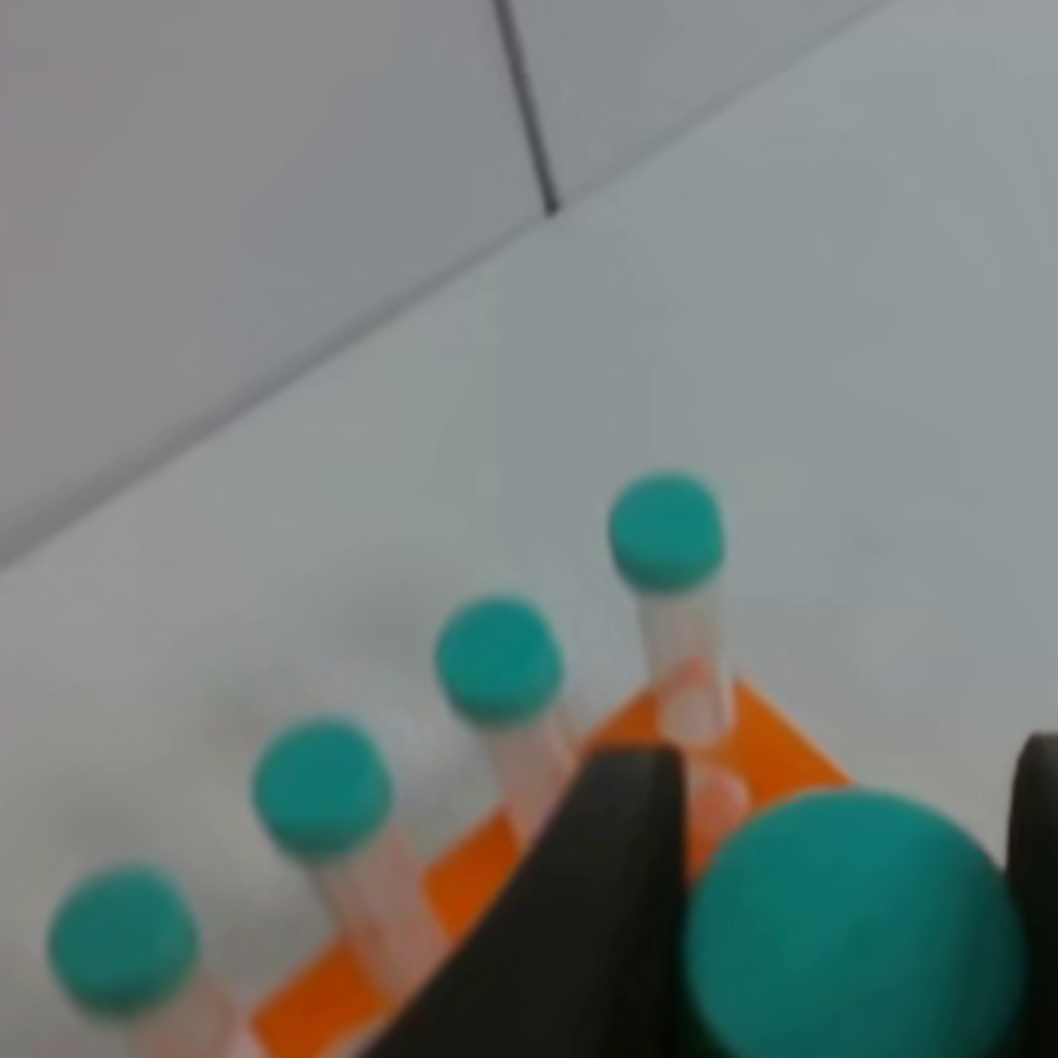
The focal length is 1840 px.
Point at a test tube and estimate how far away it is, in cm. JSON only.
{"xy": [849, 977], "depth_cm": 10.5}
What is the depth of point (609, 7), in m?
0.519
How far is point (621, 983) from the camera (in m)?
0.091
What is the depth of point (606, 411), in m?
0.494
